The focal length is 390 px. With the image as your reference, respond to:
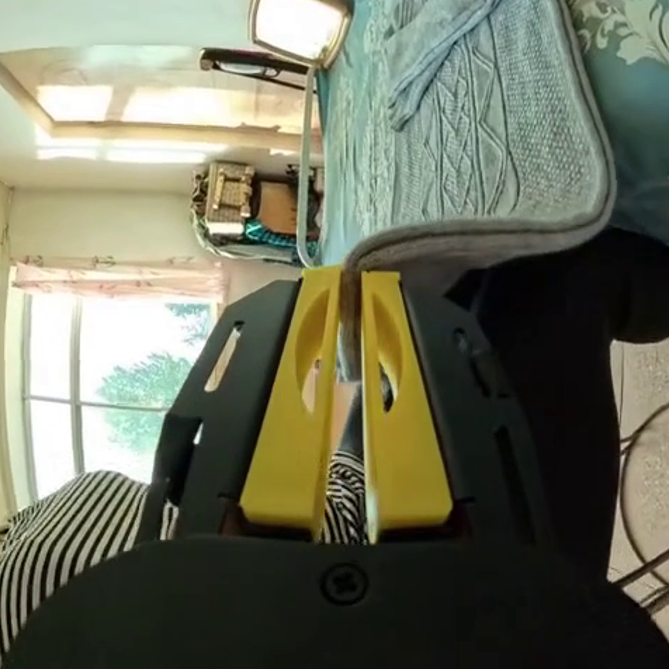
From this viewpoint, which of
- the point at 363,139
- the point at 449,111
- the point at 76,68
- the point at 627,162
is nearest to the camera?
the point at 627,162

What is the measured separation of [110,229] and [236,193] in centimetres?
154.4

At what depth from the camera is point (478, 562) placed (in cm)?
5.1

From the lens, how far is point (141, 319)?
360.9 centimetres

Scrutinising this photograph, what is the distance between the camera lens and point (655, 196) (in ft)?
0.977

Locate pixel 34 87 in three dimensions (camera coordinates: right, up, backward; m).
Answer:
(-1.862, 1.418, -1.670)

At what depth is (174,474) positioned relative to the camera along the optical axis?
0.068 m

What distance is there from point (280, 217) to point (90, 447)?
3.090m

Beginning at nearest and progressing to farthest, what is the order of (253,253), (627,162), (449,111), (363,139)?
1. (627,162)
2. (449,111)
3. (363,139)
4. (253,253)

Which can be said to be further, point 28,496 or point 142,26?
point 28,496

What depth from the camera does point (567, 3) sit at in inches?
10.42

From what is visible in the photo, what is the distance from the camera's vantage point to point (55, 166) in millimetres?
2705

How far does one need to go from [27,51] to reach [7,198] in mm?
2421

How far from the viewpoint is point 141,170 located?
115.78 inches

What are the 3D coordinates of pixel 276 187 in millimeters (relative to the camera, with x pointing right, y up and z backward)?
(-465, 1140, -2914)

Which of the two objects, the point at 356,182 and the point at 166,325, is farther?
the point at 166,325

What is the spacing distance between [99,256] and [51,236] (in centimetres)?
57.9

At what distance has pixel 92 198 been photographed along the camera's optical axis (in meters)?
3.250

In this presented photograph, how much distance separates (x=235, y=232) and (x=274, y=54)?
1.627 metres

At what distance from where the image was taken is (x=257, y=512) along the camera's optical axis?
64mm

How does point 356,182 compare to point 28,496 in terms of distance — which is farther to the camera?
point 28,496

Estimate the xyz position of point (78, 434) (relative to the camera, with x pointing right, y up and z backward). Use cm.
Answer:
(-266.8, -111.8, -359.3)

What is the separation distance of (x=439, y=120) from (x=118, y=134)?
8.706 ft
